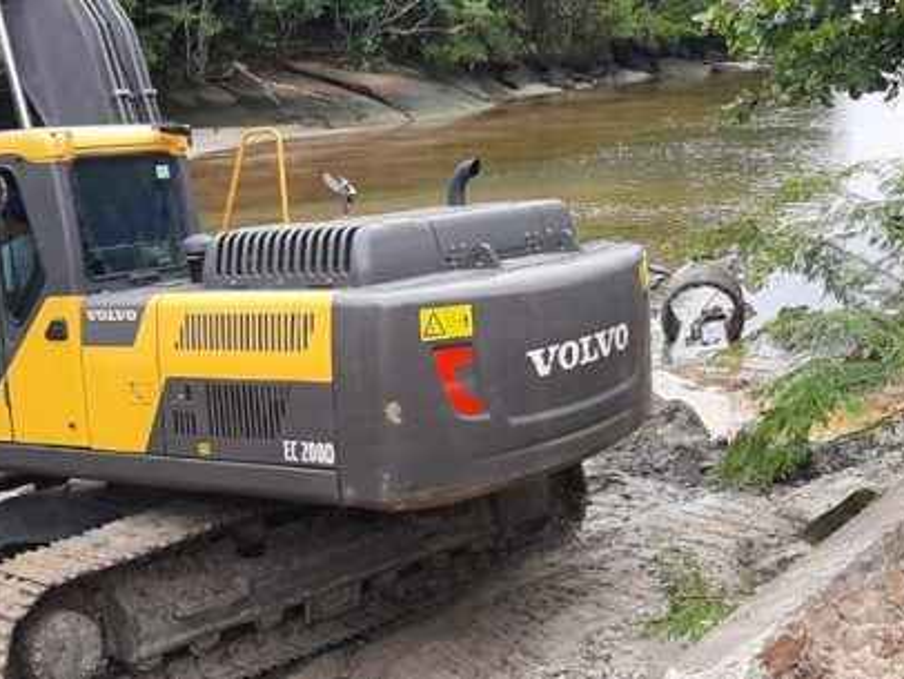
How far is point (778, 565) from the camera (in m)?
6.146
